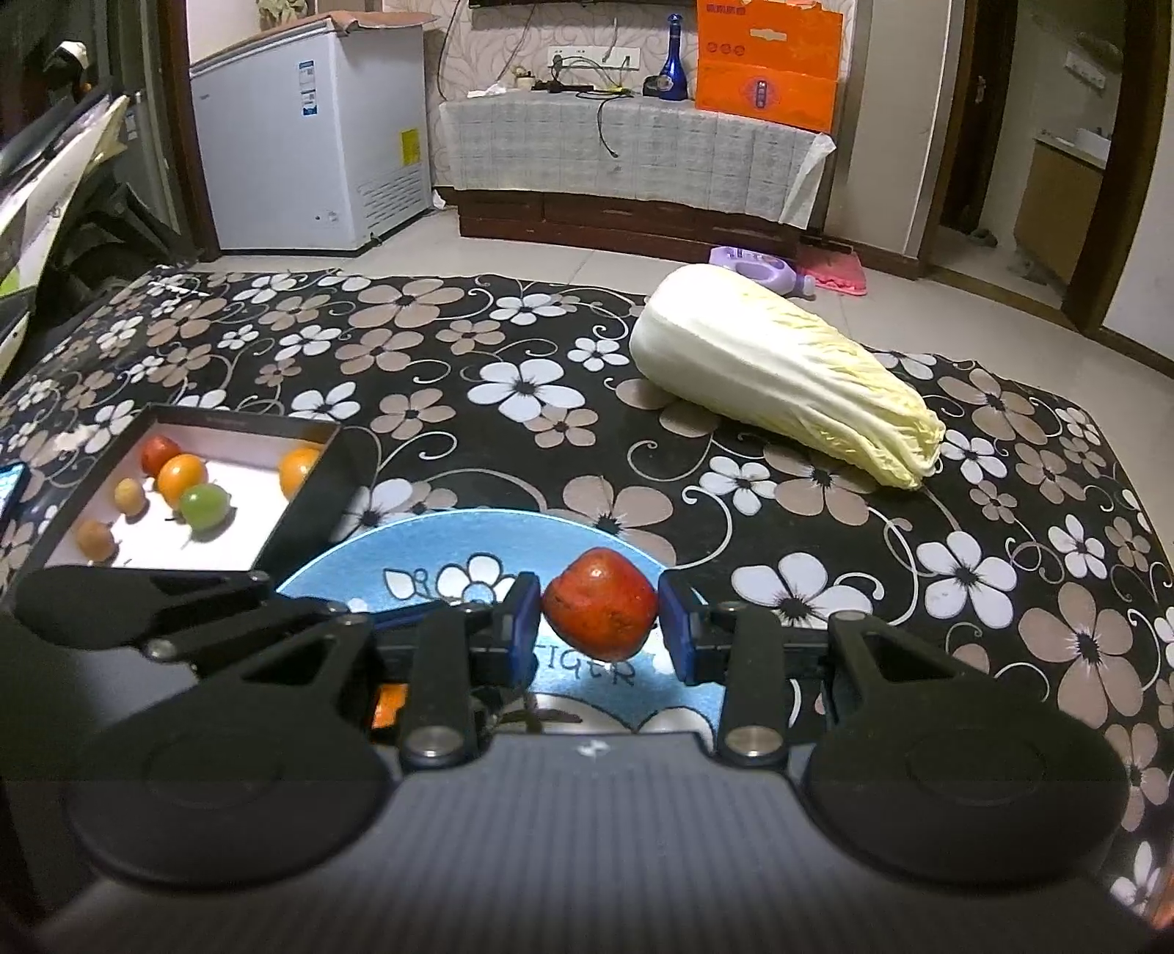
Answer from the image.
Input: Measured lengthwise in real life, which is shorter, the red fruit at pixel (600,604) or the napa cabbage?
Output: the red fruit
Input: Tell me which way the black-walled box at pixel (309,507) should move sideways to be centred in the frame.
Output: right
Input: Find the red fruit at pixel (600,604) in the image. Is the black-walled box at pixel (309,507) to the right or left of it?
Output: left
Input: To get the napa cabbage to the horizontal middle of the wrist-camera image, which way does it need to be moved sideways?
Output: left
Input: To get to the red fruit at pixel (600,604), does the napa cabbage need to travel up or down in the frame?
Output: down
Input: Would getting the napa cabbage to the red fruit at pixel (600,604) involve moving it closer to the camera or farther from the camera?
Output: closer
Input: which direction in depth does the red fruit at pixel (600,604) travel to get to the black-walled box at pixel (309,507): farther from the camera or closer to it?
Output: farther
